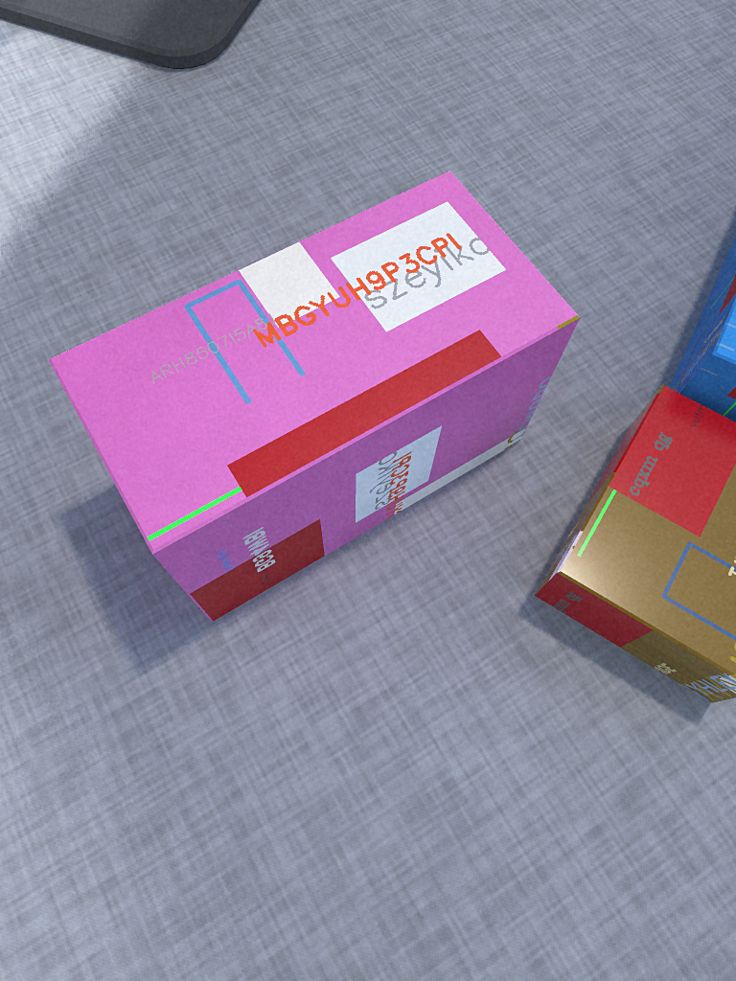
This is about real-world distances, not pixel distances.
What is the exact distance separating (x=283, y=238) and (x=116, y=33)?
0.478 ft

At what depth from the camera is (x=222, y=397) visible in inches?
7.46

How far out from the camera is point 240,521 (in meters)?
0.19

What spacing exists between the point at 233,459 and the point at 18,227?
0.677 ft

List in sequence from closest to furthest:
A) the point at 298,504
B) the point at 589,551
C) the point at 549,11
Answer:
the point at 298,504 < the point at 589,551 < the point at 549,11

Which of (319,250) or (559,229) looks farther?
(559,229)

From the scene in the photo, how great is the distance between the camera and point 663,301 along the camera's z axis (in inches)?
11.94

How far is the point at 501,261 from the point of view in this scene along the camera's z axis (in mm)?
209

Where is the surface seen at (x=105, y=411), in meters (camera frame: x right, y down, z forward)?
(-0.069, -0.021, 0.187)

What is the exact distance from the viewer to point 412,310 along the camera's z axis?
201 millimetres

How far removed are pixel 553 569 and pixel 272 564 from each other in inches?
3.74

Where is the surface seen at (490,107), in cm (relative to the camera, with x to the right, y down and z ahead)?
(6.0, -18.7, 34.6)

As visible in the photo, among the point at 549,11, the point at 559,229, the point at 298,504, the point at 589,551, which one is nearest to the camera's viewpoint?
the point at 298,504

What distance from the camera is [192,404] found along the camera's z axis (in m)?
0.19

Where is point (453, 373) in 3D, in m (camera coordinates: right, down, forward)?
(0.023, -0.032, 0.194)

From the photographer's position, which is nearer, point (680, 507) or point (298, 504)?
point (298, 504)

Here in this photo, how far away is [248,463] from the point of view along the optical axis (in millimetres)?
182

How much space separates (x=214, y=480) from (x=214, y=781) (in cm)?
10.8

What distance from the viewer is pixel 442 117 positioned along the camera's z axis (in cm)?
34.3

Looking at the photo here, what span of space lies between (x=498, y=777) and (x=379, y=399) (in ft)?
0.43

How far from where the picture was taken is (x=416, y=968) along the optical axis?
0.686 feet

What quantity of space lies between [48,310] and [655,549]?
0.834ft
